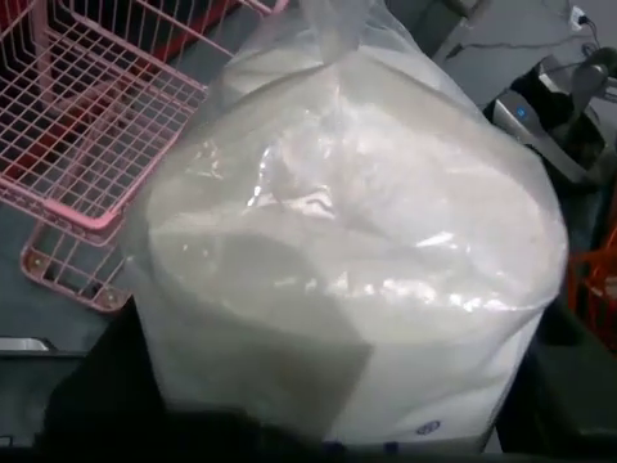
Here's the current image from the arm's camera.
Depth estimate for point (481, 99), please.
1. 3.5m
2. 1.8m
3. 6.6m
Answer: 2.
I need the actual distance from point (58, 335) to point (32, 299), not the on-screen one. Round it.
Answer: 0.1m
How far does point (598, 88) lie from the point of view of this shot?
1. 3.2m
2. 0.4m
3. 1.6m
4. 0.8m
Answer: 3.
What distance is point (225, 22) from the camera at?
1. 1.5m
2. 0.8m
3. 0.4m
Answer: 1.
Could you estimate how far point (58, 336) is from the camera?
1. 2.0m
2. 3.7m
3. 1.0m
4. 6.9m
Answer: 3.
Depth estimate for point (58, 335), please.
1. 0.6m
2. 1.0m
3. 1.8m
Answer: 2.
